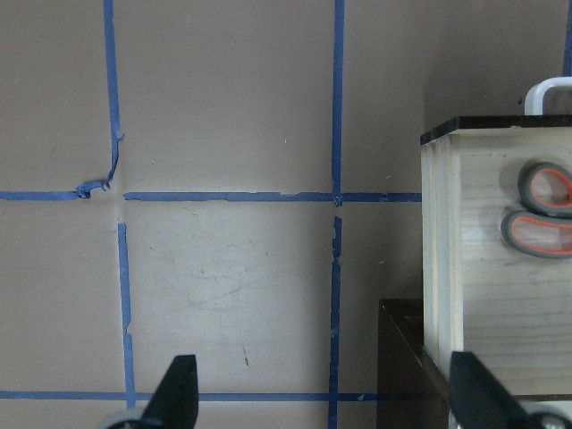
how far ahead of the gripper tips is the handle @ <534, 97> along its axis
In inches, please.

About 6.7 in.

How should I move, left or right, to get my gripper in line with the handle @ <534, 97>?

Right.

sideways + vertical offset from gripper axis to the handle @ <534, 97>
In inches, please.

6.8 in to the right and 5.1 in up.

